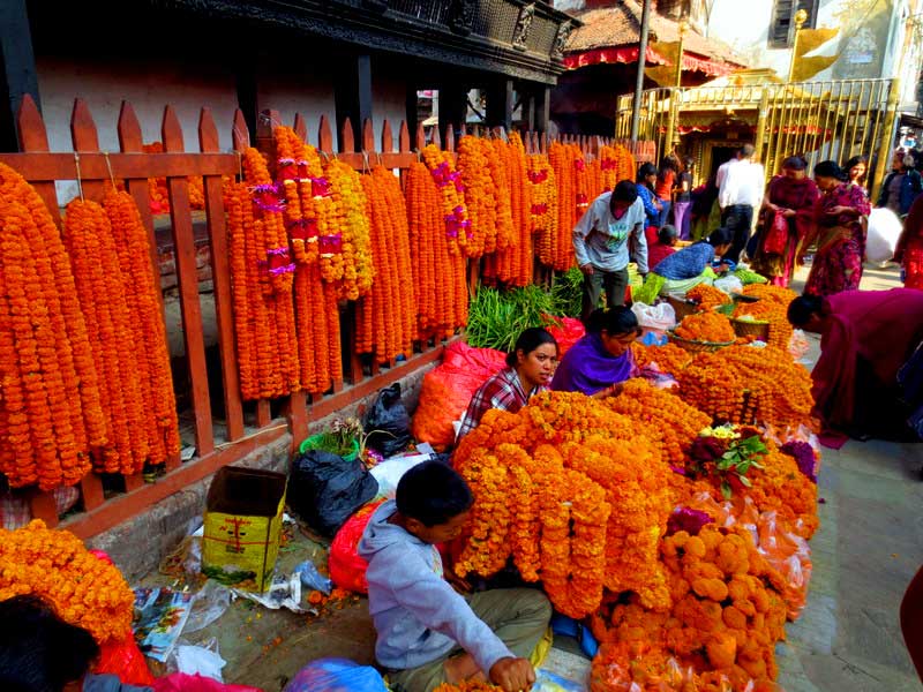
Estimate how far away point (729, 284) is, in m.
7.332
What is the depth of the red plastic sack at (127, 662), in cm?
222.1
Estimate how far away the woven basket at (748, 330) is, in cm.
613.3
